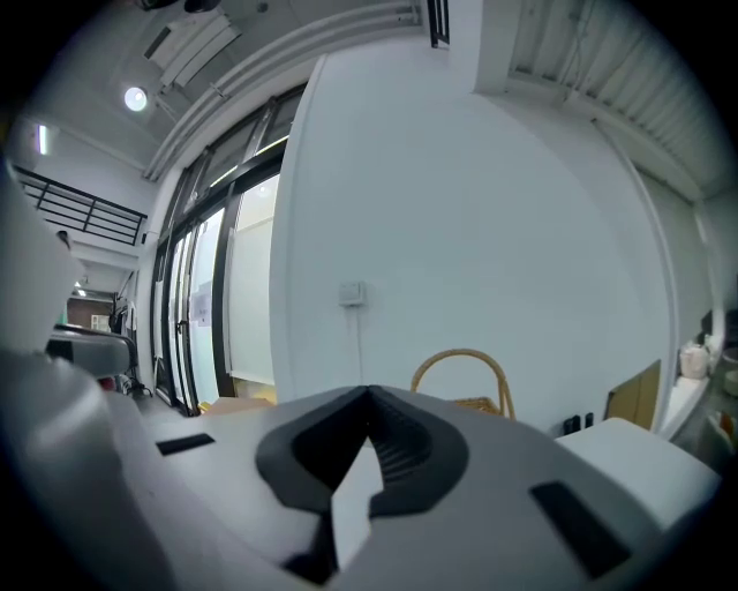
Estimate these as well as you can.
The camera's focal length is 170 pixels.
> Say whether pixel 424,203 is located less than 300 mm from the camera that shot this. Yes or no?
no
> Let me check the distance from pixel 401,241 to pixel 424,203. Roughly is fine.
Close to 175 mm.
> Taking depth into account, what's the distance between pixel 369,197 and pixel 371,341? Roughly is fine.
Just about 543 mm.
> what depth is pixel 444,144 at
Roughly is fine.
Roughly 582 mm from the viewpoint.
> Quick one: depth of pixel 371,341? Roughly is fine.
576 mm, roughly.
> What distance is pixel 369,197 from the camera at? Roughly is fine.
About 633 mm.
